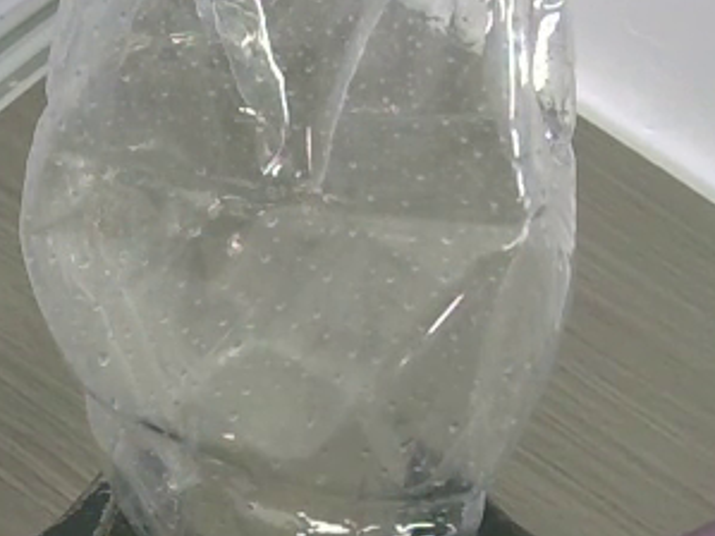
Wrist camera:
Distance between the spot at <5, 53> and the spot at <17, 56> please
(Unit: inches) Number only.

0.3

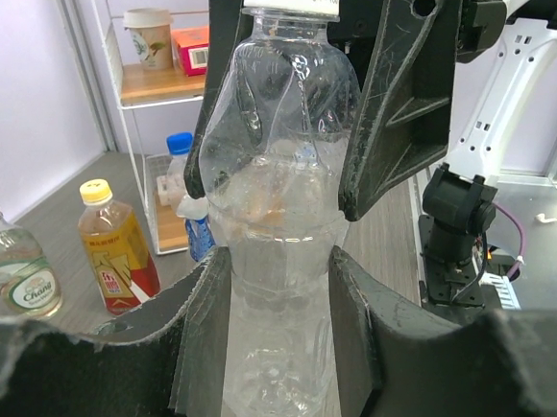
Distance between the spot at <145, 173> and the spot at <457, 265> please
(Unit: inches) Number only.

20.7

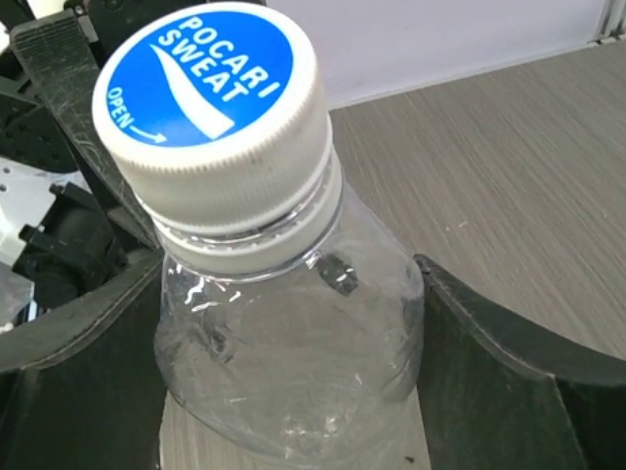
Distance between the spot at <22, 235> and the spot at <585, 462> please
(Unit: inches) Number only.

16.6

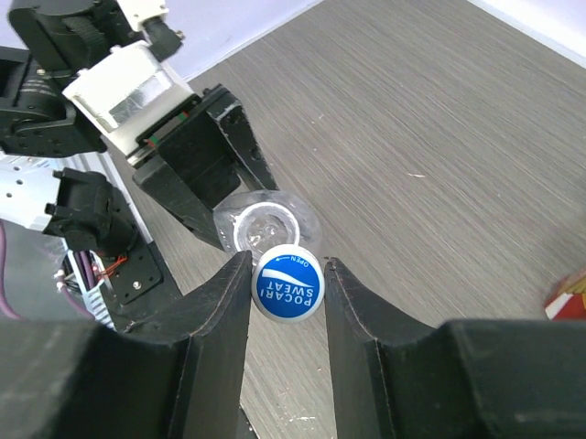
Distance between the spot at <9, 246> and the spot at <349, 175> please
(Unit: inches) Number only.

22.4

